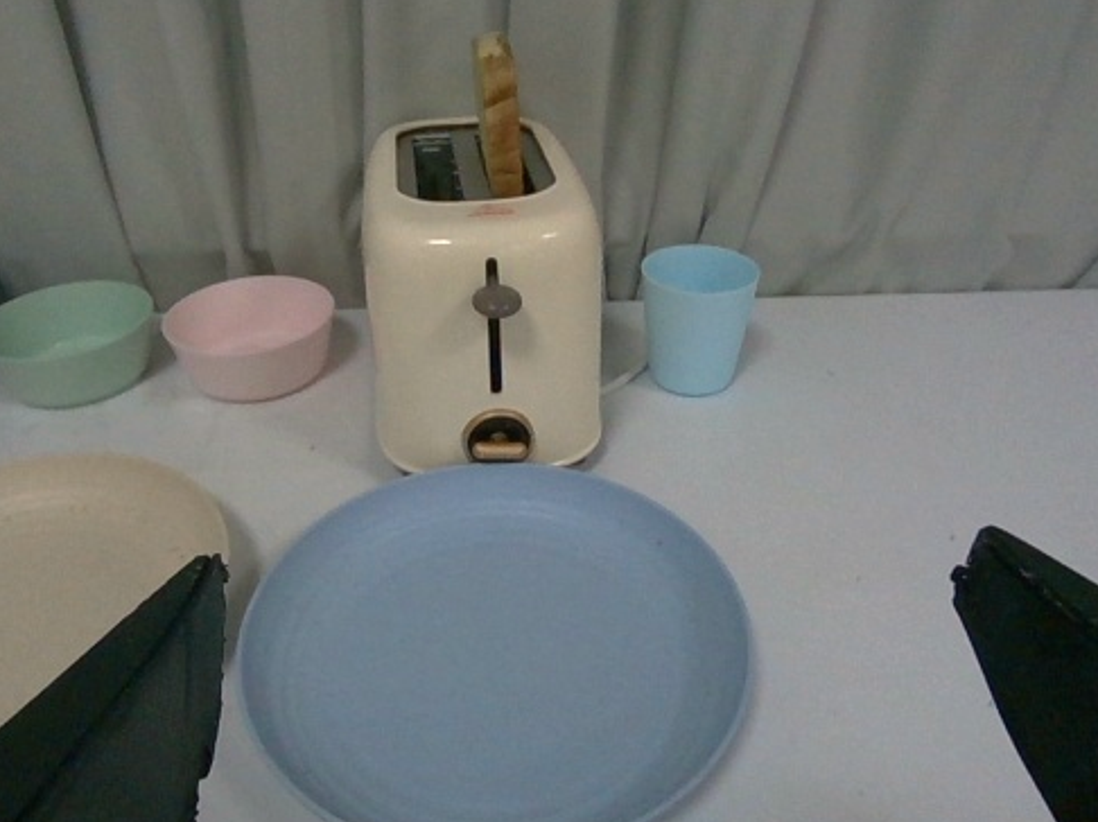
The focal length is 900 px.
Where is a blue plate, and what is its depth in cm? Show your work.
Position in the image: (495, 658)
Edge pixels: (238, 665), (748, 665)
Span in the image = 748 - 238 = 510 px
Actual span ≈ 22.0 cm
Depth = focal length · actual span / span in the image = 900 · 22.0 / 510 = 38.8 cm
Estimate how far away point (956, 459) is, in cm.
54.4
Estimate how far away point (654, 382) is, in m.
0.619
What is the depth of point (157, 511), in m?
0.500
